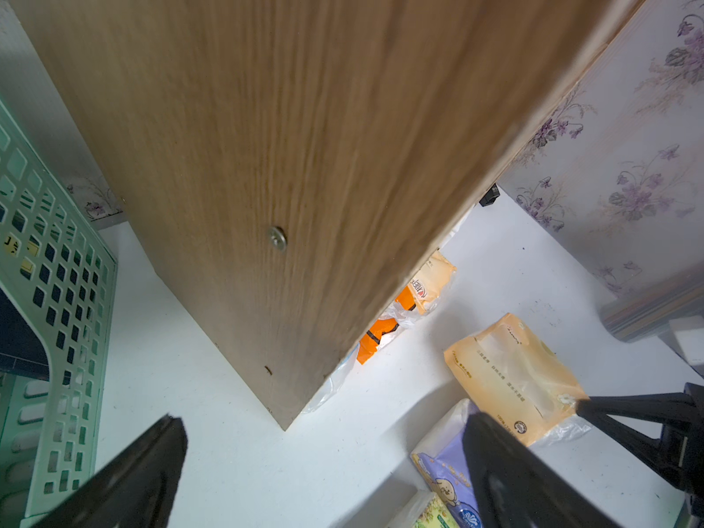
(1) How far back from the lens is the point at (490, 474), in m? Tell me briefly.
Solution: The camera is separated from the point at (490, 474) by 0.087m.
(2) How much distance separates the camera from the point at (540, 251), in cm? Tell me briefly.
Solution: The depth of the point at (540, 251) is 61.6cm.
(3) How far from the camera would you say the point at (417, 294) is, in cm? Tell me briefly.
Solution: The estimated depth of the point at (417, 294) from the camera is 40.5cm.
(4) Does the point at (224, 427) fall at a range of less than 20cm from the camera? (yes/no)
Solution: no
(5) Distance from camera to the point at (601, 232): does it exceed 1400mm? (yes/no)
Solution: no
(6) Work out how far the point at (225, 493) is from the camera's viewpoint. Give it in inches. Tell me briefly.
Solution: The point at (225, 493) has a depth from the camera of 11.7in.
